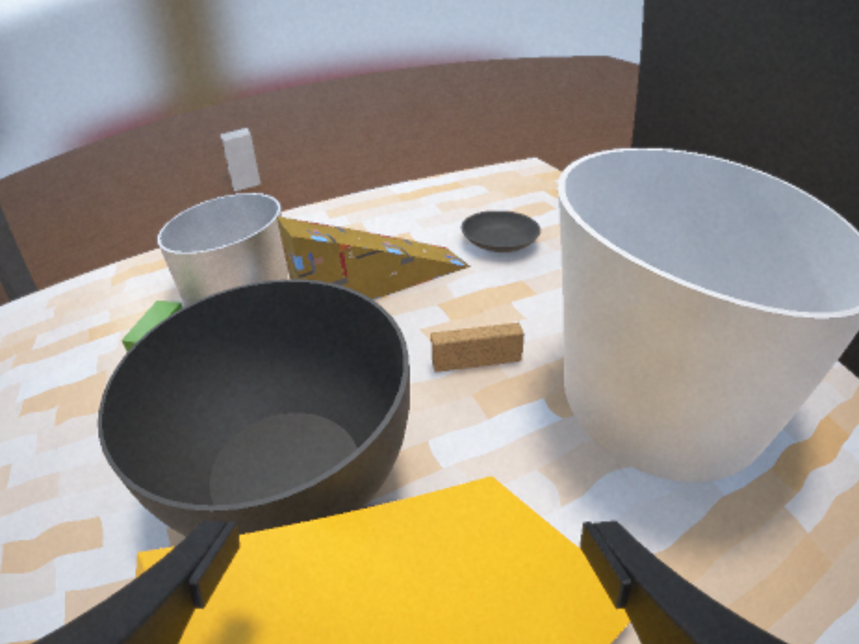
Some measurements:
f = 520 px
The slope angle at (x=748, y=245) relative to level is 82°.
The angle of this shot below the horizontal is 38°.
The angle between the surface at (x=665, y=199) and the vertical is 8°.
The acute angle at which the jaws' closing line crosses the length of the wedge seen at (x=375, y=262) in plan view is 28°.
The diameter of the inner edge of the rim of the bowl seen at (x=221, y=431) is 156 millimeters.
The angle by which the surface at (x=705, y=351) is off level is 82°.
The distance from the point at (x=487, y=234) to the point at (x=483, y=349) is 190 millimeters.
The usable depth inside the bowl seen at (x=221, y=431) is 81 millimeters.
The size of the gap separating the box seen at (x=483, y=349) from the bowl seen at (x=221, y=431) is 55 millimeters.
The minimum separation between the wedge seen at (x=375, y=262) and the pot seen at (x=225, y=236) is 20 millimeters.
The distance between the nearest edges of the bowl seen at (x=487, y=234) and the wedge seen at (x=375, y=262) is 18 millimeters.
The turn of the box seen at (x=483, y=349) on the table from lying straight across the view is 8°.
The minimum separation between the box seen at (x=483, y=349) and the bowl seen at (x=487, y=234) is 123 millimeters.
